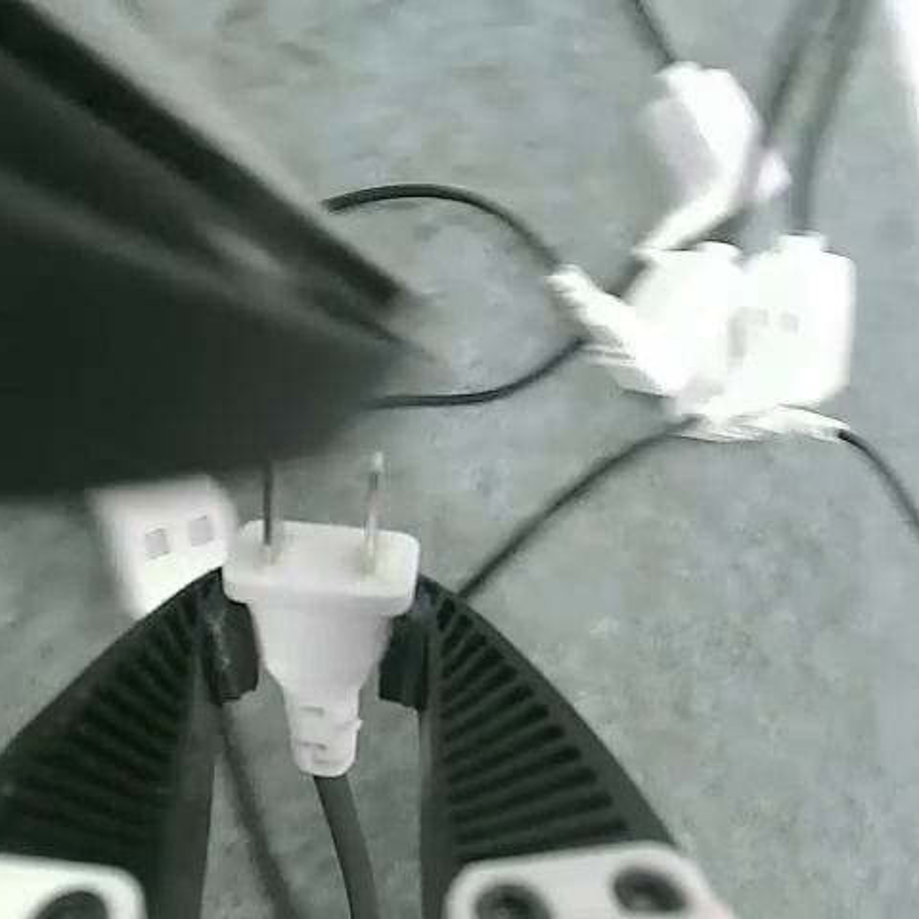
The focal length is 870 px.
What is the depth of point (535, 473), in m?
0.30
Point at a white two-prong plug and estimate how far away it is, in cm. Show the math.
Pixel: (324, 588)
Edges: (259, 642), (417, 578)
Span in the image = √((417 − 259)² + (642 − 578)²) = 170 px
Physical span ≈ 2.4 cm
Depth = focal length × physical span ÷ span in the image = 870 × 2.4 ÷ 170 = 12.3 cm
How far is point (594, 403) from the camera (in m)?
0.31
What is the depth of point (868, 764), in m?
0.37
